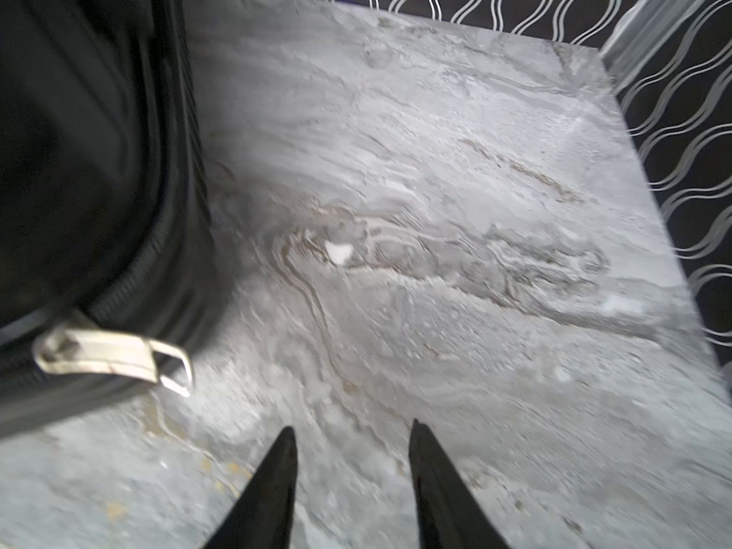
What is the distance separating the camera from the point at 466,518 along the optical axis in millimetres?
63

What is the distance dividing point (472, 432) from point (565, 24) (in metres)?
0.47

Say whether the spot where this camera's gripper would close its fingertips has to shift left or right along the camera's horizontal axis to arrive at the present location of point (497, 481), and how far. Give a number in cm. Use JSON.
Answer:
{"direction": "right", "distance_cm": 8.0}

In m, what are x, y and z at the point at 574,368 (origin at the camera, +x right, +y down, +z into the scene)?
(0.148, 0.063, 0.222)

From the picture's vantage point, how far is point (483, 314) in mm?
229

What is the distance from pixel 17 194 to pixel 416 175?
0.25 meters

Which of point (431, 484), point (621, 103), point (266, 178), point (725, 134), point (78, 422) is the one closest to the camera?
point (431, 484)

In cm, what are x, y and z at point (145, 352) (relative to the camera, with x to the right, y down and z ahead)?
(-7.3, 2.4, 10.0)

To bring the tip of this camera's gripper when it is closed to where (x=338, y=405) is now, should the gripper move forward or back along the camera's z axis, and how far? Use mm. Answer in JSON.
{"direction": "forward", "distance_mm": 96}

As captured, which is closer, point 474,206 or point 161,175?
point 161,175

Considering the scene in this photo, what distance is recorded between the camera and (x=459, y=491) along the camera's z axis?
0.07 metres

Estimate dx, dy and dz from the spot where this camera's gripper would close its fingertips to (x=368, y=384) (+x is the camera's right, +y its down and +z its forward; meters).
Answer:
(0.003, 0.016, 0.103)

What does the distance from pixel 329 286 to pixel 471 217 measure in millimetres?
135

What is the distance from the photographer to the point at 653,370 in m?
0.23

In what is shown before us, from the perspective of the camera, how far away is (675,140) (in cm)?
32.0

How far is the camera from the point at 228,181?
244mm

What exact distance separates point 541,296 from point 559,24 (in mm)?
359

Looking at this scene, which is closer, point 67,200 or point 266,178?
point 67,200

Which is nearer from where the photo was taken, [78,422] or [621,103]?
[78,422]

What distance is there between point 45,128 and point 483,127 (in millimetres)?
325

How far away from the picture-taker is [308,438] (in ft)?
0.60

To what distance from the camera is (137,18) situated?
0.401ft

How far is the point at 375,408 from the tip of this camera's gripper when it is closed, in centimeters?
10.2

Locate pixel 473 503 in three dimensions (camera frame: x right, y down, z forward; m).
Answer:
(0.023, 0.046, 0.067)

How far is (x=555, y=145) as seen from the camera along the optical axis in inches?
12.37

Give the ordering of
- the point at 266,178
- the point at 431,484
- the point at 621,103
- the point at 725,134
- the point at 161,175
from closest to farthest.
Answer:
the point at 431,484
the point at 161,175
the point at 266,178
the point at 725,134
the point at 621,103

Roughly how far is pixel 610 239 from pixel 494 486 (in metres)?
0.22
